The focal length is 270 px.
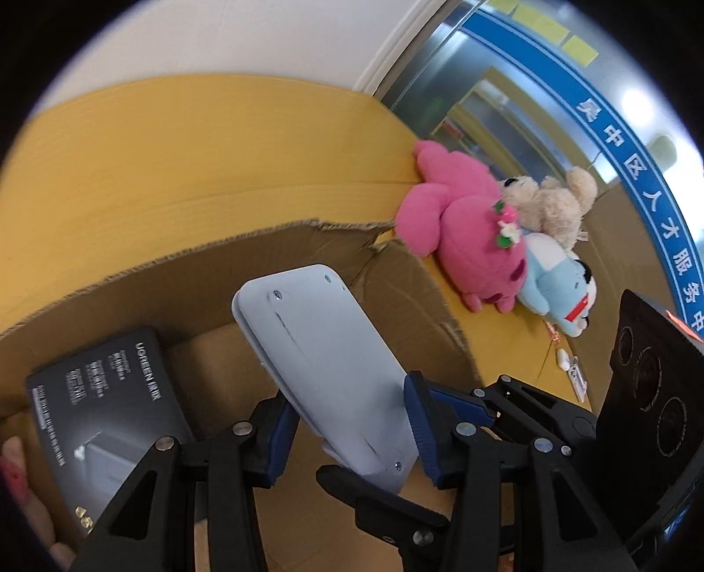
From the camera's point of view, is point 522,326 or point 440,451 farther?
point 522,326

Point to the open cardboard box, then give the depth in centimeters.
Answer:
(423, 308), 19.2 centimeters

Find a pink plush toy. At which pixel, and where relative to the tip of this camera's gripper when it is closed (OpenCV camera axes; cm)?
(462,229), offset (12.0, -11.7, 14.4)

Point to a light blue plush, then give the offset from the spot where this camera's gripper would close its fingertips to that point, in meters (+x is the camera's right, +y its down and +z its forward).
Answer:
[559,286], offset (0.307, -0.061, 0.188)

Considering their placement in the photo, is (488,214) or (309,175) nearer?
(488,214)

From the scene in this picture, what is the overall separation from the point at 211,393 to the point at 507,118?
0.732 meters

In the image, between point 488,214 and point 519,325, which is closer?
point 488,214

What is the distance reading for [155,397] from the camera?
97 mm

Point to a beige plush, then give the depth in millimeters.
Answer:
(555, 203), 306 millimeters

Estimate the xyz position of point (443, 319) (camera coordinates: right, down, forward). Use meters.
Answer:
(0.062, 0.011, 0.182)

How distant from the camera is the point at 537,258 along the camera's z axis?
0.340m

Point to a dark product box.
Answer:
[106,405]

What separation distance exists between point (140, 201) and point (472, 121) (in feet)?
2.290

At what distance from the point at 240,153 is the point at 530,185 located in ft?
1.536

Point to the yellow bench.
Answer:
(198, 167)

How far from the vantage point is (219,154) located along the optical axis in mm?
246

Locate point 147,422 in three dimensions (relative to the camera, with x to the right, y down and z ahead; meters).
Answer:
(-0.096, 0.055, 0.089)

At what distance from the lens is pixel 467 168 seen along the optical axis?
1.110ft

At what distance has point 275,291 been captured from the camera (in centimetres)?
10.8

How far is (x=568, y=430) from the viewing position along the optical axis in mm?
90

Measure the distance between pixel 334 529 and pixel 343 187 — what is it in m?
0.351

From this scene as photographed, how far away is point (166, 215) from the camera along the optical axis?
188 mm

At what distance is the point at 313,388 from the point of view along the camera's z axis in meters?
0.098
